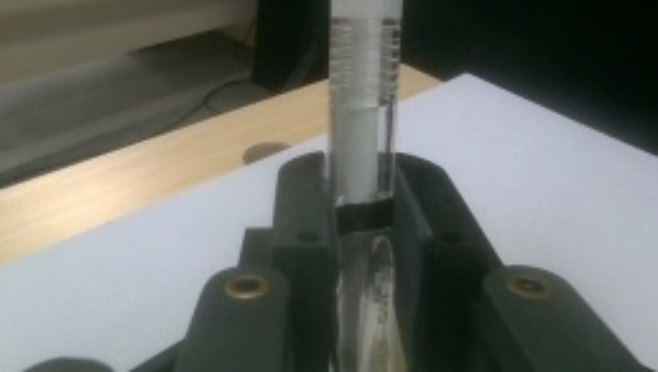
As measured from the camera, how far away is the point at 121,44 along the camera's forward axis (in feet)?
5.022

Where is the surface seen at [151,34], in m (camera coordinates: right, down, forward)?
(-0.522, -0.446, 1.589)

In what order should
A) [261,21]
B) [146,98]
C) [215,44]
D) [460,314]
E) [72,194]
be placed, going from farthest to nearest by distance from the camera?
1. [215,44]
2. [146,98]
3. [261,21]
4. [72,194]
5. [460,314]

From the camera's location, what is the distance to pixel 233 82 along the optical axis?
1.921 metres

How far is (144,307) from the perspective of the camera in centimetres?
29.8

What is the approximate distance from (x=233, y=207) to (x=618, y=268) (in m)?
0.254

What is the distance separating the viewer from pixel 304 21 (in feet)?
4.684

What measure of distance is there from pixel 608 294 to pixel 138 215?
0.975 ft

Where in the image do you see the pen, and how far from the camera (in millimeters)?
[363,177], 92 millimeters

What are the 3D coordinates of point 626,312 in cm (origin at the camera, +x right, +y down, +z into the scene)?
(17.5, 7.4, 33.6)

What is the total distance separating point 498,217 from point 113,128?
4.742 ft

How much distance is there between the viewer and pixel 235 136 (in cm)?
48.7

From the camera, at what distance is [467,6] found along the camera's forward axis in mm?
769

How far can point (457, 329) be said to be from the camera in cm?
7.7

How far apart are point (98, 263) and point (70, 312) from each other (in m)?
0.037

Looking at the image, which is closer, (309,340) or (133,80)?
(309,340)

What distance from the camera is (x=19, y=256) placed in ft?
1.133

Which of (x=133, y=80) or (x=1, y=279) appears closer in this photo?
(x=1, y=279)
